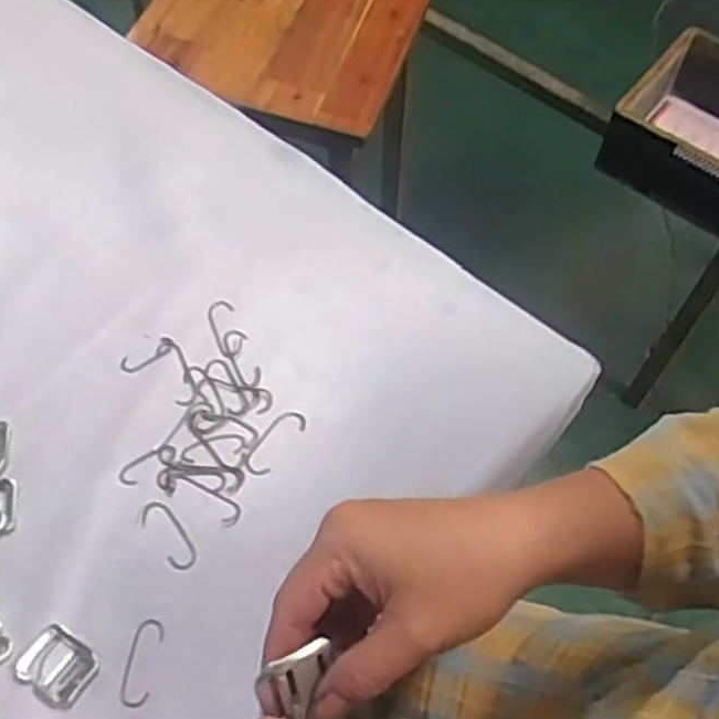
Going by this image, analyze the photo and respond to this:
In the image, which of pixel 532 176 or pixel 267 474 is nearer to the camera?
pixel 267 474

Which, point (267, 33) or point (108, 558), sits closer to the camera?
point (108, 558)

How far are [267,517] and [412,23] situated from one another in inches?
27.57

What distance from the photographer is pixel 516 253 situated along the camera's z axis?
1.735m

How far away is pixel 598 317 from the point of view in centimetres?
177.6

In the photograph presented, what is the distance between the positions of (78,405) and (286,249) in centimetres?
17.0

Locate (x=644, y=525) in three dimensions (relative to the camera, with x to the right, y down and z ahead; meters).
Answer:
(0.115, 0.067, 0.351)

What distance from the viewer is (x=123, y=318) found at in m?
0.549

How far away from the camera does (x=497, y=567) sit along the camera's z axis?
0.331m

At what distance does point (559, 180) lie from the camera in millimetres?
1629

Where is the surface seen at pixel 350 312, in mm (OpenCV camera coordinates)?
(-6, -31, 563)

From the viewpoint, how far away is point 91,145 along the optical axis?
612mm

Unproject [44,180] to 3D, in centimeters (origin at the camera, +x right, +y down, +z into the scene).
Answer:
(-21.6, -12.3, 59.5)

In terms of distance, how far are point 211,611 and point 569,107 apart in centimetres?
111.9

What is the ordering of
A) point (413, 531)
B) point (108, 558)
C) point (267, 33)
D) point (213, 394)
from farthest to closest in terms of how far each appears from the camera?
point (267, 33)
point (213, 394)
point (108, 558)
point (413, 531)

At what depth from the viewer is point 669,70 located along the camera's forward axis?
1.292 m

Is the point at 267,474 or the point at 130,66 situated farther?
the point at 130,66

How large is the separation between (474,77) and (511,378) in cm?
104.2

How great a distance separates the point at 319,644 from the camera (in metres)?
0.347

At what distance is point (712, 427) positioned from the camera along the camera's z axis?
38.1 cm

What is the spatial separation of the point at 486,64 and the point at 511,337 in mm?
981

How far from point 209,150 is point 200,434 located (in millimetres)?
225

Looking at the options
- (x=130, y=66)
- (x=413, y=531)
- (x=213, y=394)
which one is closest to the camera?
(x=413, y=531)
